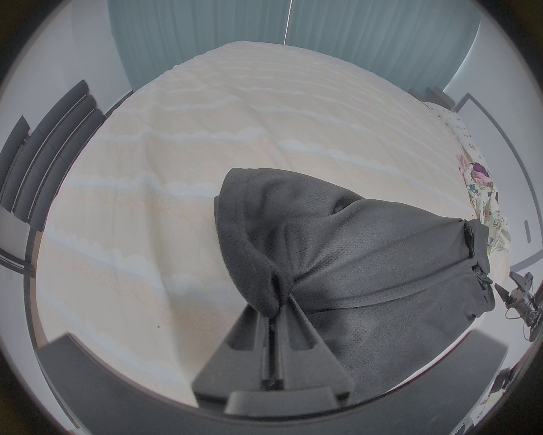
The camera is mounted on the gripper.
What distance is there between the spot at column 147, row 274 and the spot at column 232, row 120?
a: 180 mm
b: 274 mm
c: 119 mm
d: 78 mm
a
Are the camera and the spot at column 347, row 162 separated by more than 70 mm?
a: No
b: Yes
b
What's the distance from my viewpoint to the spot at column 232, row 120?
a: 37 mm
b: 18 mm
c: 155 mm
d: 76 mm
c
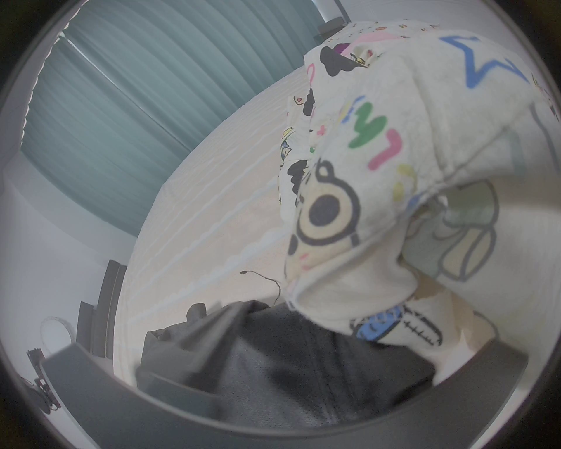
What distance is there between the spot at column 215, row 275 and the spot at column 272, row 114?
a: 198 mm
b: 409 mm
b
Are the camera and the spot at column 222, row 245 separated by more than 90 mm?
a: No
b: Yes
b
What's the distance from my viewpoint to the spot at column 272, row 114?
a: 353 mm
b: 864 mm
c: 553 mm
d: 1352 mm
a
